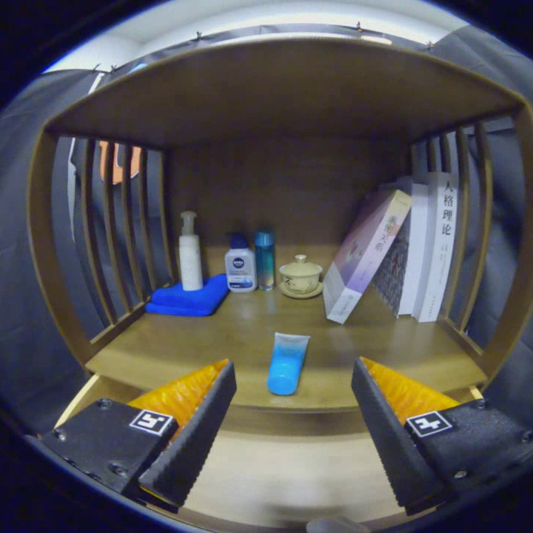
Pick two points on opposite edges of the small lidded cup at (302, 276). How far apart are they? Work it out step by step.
True size ≈ 7.2 cm
Opposite edges: (280, 276), (320, 276)
Size in the image = 320 − 280 = 40 px
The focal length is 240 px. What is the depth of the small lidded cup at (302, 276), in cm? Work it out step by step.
Distance from the camera = focal length × true size / size in the image = 240 × 7.2 / 40 = 43.2 cm
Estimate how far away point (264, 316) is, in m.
0.386
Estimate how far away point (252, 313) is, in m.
0.395
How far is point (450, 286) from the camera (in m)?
0.310
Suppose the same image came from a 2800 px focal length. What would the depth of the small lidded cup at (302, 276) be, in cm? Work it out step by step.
Distance from the camera = focal length × true size / size in the image = 2800 × 7.2 / 40 = 504.0 cm
